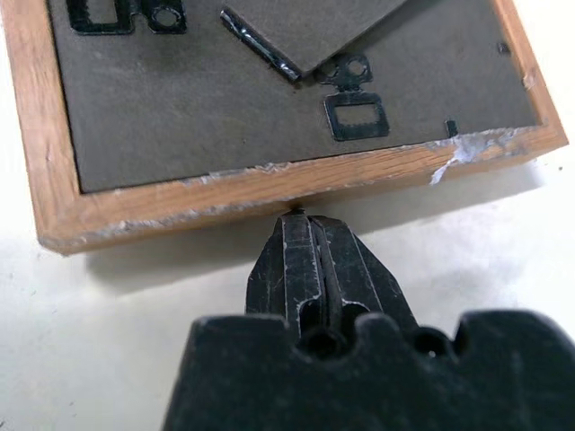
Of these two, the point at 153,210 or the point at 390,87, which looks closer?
the point at 153,210

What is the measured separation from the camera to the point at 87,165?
85mm

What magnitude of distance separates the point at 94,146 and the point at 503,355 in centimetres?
9.3

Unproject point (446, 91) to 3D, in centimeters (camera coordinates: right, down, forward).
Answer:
(6.1, -4.6, 13.1)

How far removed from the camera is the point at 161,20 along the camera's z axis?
0.327 feet

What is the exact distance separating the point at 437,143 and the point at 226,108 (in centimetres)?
7.5

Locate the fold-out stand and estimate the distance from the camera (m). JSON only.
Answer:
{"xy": [305, 27], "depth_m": 0.107}

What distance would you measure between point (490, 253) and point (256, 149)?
0.328 feet

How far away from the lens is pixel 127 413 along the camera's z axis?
9.0 centimetres

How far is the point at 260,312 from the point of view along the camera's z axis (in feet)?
0.233

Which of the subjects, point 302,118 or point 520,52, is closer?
point 302,118

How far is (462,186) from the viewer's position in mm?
141

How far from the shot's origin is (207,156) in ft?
0.309

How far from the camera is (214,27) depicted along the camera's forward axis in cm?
10.0

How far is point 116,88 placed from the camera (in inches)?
3.58

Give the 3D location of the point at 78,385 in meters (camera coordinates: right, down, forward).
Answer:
(-0.052, 0.044, 0.089)

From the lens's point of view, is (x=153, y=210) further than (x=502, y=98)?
No
